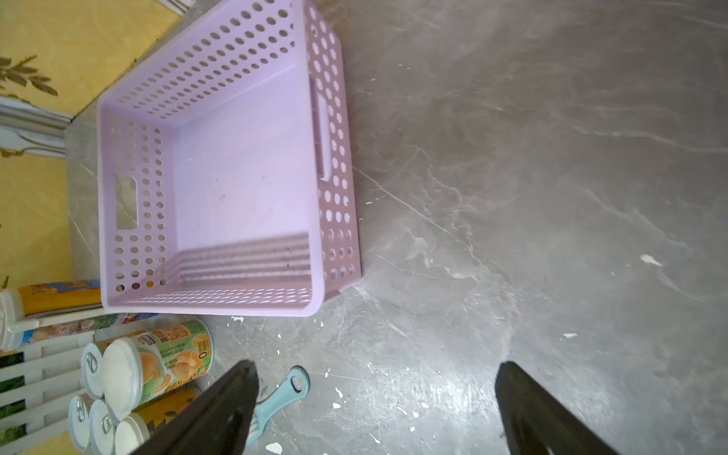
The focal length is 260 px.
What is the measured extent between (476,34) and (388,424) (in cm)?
33.3

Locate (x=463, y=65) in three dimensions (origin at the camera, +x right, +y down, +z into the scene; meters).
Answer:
(0.079, -0.130, 0.218)

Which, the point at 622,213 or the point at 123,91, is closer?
the point at 622,213

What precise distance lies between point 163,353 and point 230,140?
26.0cm

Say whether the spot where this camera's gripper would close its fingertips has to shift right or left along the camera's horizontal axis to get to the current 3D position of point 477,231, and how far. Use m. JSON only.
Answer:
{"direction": "right", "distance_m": 0.088}

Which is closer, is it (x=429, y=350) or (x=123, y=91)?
(x=429, y=350)

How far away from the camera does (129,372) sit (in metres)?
0.28

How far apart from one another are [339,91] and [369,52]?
4.9cm

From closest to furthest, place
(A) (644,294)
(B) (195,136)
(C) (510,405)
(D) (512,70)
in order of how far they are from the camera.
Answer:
(C) (510,405)
(A) (644,294)
(D) (512,70)
(B) (195,136)

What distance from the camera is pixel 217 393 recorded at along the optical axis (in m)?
0.08

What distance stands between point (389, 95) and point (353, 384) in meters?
0.27

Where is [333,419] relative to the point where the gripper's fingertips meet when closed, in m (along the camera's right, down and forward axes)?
(-0.039, 0.136, 0.172)

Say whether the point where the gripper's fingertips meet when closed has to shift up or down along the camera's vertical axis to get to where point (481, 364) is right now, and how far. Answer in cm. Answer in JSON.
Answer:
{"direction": "down", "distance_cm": 5.2}

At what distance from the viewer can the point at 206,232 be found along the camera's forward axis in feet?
1.20

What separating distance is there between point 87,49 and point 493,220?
71.1 cm

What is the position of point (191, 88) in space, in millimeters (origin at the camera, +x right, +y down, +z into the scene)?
(-228, -167, 325)

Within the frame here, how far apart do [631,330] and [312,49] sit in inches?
11.92

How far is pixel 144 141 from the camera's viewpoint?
0.38 meters

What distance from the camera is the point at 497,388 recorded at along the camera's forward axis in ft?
0.32

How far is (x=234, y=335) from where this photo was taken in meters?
0.34

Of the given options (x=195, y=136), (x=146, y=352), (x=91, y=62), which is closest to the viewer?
(x=146, y=352)

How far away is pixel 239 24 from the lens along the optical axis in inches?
9.91

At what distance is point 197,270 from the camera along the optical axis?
37.1cm

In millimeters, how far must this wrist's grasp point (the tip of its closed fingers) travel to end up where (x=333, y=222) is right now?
131

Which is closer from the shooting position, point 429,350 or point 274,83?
point 429,350

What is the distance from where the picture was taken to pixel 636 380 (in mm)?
168

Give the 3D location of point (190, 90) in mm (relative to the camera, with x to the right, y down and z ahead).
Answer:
(-231, -166, 327)
